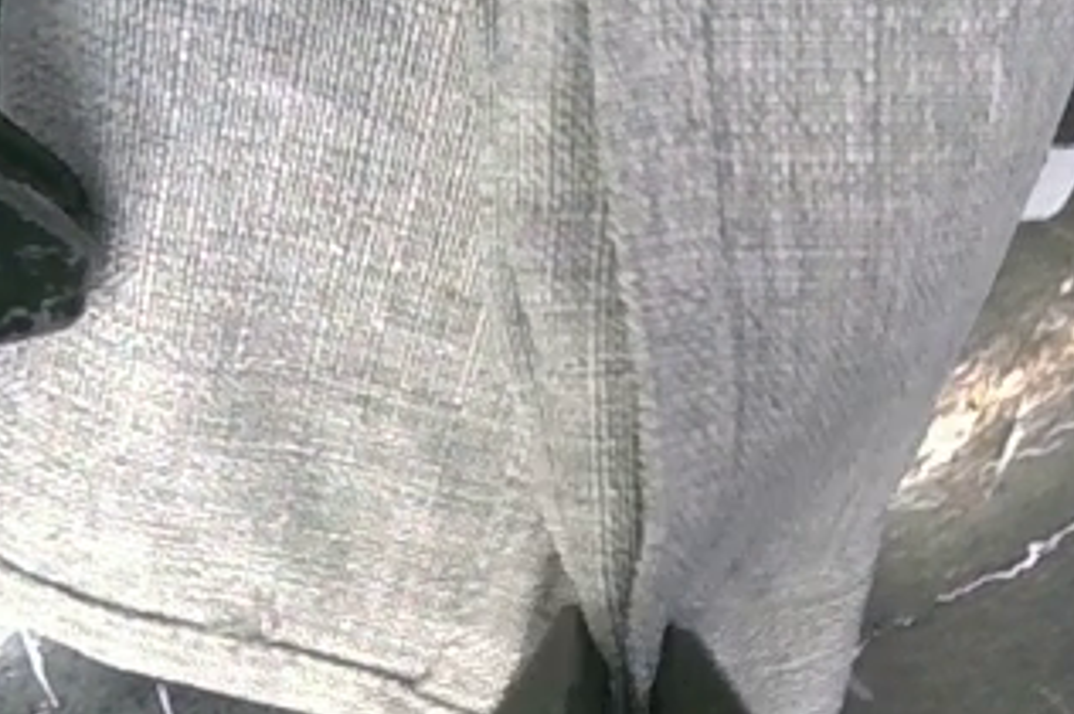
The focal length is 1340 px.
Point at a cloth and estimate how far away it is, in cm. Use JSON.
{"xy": [548, 45], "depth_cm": 11.1}
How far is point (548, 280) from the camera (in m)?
0.116
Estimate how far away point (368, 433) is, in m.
0.157
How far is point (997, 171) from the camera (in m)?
0.125
